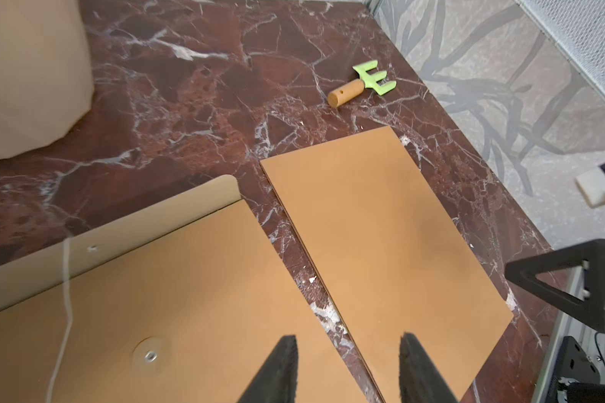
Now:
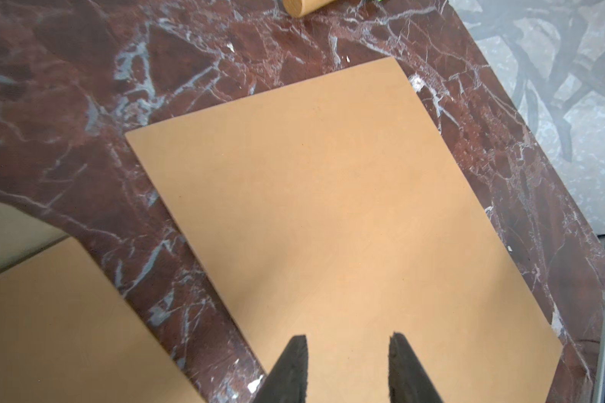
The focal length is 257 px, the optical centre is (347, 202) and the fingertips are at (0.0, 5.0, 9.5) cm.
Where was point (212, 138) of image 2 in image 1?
[294, 165]
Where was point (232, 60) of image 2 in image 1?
[302, 129]
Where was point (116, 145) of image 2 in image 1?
[256, 165]
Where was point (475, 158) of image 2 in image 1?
[446, 187]
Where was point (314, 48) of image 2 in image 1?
[343, 122]
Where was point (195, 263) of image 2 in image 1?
[287, 219]
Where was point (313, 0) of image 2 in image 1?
[343, 99]
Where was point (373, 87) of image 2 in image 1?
[377, 142]
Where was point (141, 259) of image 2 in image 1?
[265, 214]
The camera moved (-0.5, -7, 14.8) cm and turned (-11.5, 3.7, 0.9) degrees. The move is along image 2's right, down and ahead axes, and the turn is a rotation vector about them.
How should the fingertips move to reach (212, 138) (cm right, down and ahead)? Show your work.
Same point in image 1: (294, 165)
Lens distortion: small
Without the rotation = (294, 165) rotated by (11.5, -3.7, -0.9) degrees = (272, 110)
Disparity in x = 272 - 212 = 60 px
Pixels from centre = 272 - 347 = -75 px
Depth = (focal length * move right - pixels from centre * move ahead) / disparity = (257 * (-0.5) - (-75) * 14.8) / 60 = (-128.5 - (-1110)) / 60 = 981.5 / 60 = 16.4 cm
Right of the camera ~ -8.6 cm
Down from the camera ~ -3.8 cm
From the fingertips = (right, down, depth) - fingertips = (-8.6, -3.8, 16.4) - (0.0, 5.0, 9.5) = (-8.6, -8.8, 6.9) cm
Would closing now pinch that exact spot? no
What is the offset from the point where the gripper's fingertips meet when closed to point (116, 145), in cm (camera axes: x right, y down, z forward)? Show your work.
Same point in image 1: (256, 165)
Lens distortion: small
Without the rotation = (256, 165) rotated by (11.5, -3.7, -0.9) degrees = (230, 110)
Disparity in x = 230 - 116 = 114 px
Pixels from centre = 230 - 347 = -117 px
Depth = (focal length * move right - pixels from centre * move ahead) / disparity = (257 * (-0.5) - (-117) * 14.8) / 114 = (-128.5 - (-1731.6)) / 114 = 1603.1 / 114 = 14.1 cm
Right of the camera ~ -12.7 cm
Down from the camera ~ -2.9 cm
From the fingertips = (right, down, depth) - fingertips = (-12.7, -2.9, 14.1) - (0.0, 5.0, 9.5) = (-12.7, -7.9, 4.6) cm
Would closing now pinch that exact spot? no
